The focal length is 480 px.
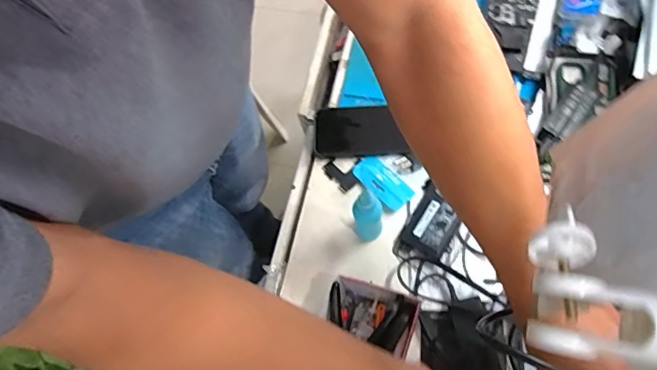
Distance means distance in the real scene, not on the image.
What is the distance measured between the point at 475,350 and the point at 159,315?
33.6 centimetres

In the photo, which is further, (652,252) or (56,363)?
(56,363)

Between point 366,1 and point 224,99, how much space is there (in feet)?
0.468

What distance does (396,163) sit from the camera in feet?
2.156

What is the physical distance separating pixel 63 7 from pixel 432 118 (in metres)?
0.231

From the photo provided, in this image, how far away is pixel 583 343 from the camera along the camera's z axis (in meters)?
0.174

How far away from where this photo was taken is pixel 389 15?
1.086 ft

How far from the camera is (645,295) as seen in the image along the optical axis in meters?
0.169

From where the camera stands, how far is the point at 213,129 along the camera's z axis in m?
0.411

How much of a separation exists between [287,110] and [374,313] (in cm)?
114.9

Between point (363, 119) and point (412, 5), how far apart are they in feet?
1.226

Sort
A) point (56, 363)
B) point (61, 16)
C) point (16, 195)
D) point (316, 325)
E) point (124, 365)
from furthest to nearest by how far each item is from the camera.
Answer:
point (56, 363)
point (316, 325)
point (124, 365)
point (16, 195)
point (61, 16)

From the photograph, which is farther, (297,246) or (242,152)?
(242,152)

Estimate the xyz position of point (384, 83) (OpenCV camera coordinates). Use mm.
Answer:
(45, -79, 381)

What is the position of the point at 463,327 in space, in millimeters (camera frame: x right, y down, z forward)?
(154, 162, 526)

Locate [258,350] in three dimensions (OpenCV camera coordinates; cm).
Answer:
(-5.0, 12.0, 34.6)

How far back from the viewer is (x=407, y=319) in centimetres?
50.1

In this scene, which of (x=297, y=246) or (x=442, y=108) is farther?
(x=297, y=246)

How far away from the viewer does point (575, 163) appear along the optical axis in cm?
26.4

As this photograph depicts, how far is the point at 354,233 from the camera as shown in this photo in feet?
2.084

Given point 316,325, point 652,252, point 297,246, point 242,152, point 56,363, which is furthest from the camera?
point 56,363

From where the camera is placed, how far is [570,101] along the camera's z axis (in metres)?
0.600

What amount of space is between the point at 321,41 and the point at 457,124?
0.515 meters
